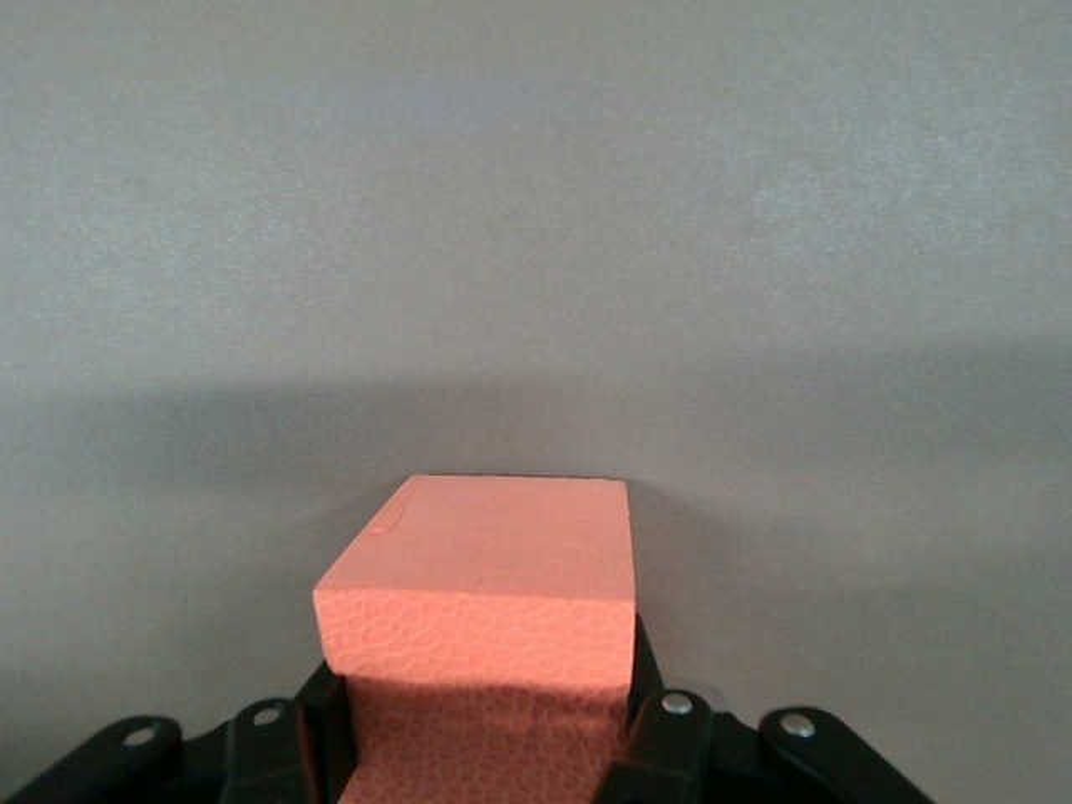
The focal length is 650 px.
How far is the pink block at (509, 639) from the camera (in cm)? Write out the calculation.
Physical size ~ 5.9 cm
Endpoints: (322, 639), (632, 639)
Apparent size = 632 - 322 = 310 px
Depth = focal length * physical size / apparent size = 650 * 5.9 / 310 = 12.4 cm
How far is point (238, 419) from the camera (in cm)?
18.4
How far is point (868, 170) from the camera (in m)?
0.16
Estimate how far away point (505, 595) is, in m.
0.12
